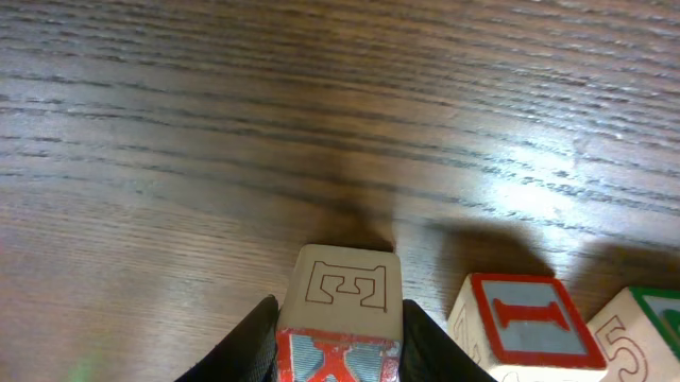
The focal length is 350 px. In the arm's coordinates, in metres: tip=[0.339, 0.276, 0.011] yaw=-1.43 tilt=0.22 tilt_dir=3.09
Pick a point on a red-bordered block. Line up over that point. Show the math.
Red-bordered block: pixel (517, 308)
Spot straight below the gripper: (336, 316)
Gap right in the picture ≈ 0.051 m
Gap up in the picture ≈ -0.001 m
Picture right, in the arm's axes = (cos(yaw), sin(yaw)) = (cos(-1.43), sin(-1.43)) = (0.140, -0.990)
Picture up, in the arm's axes = (-sin(yaw), cos(yaw)) = (0.990, 0.140)
Move = gap right * picture right + gap up * picture up = 0.051 * (0.140, -0.990) + (-0.001) * (0.990, 0.140) = (0.006, -0.051) m
Target = tip + move = (0.339, 0.276) + (0.006, -0.051) = (0.345, 0.225) m
Distance to move = sqrt(0.006^2 + (-0.051)^2) = 0.051 m
Already lined up (within 0.02 m)? 0.051 >= 0.02, so no
